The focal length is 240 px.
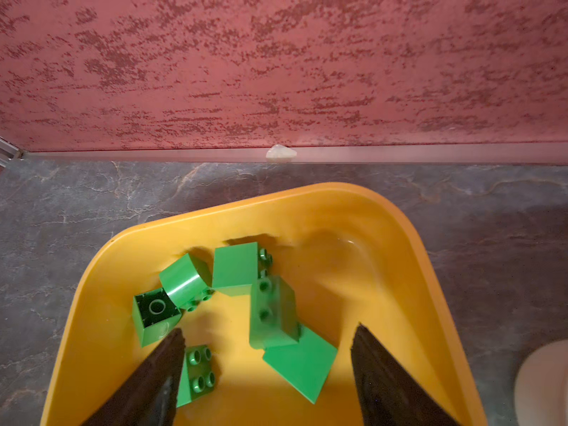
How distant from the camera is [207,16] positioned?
16.4cm

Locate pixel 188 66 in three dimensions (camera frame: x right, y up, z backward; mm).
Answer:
(-87, 123, -206)

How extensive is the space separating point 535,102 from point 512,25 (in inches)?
2.88

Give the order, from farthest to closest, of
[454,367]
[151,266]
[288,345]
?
[151,266] > [288,345] > [454,367]

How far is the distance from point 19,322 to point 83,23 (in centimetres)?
31.6

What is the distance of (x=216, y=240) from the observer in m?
0.20

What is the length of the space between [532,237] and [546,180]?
0.05 metres

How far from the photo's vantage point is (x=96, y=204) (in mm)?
305

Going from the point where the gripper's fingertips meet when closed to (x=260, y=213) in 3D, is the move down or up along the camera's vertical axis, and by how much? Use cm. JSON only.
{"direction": "up", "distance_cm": 4.8}

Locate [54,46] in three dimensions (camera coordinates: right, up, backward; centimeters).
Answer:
(-22.0, 14.9, -20.7)

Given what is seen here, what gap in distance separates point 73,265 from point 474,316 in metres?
0.40

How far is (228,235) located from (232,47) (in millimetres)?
141

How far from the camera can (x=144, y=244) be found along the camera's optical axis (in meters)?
0.20

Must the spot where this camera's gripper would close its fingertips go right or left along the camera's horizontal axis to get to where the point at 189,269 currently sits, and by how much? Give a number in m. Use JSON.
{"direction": "left", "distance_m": 0.072}

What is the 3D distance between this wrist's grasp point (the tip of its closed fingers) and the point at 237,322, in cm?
11.7

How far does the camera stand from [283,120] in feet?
0.81

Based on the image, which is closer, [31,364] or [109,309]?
[109,309]

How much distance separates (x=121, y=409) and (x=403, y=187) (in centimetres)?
22.4

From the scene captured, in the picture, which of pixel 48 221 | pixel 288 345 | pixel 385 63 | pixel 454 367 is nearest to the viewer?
pixel 454 367

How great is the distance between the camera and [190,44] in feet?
0.61

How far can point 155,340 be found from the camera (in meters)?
0.20

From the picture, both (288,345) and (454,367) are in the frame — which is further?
(288,345)

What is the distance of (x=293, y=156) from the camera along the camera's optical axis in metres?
0.28

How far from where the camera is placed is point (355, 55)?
0.18 m

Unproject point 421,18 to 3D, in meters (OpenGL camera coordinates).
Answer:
(0.083, 0.111, -0.150)

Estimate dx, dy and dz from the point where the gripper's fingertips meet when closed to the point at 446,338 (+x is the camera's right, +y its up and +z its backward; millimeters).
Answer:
(82, -5, -20)

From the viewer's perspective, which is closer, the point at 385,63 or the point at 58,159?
the point at 385,63
